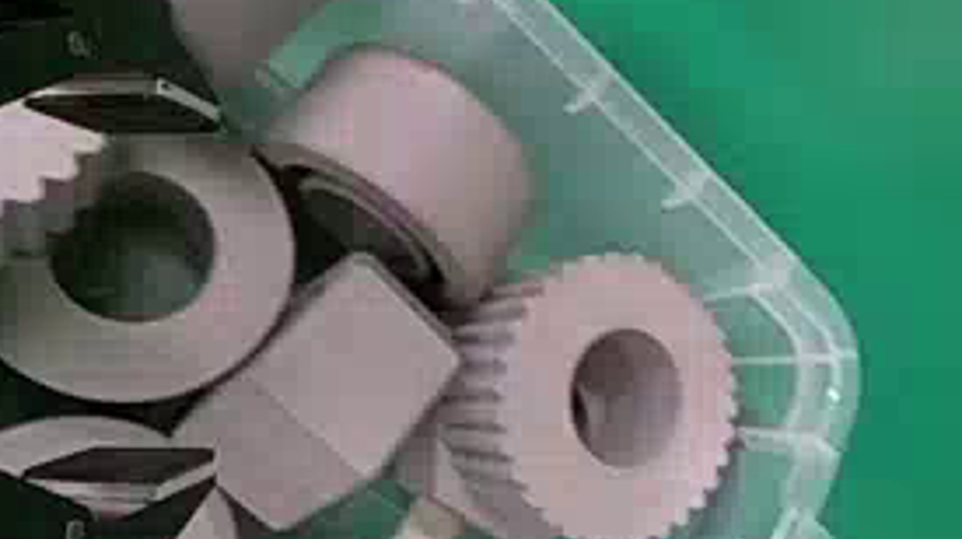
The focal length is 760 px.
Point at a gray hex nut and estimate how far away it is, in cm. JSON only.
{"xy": [306, 421], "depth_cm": 22.7}
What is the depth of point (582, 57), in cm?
23.5
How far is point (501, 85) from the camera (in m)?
0.254
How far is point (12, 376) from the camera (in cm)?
25.7
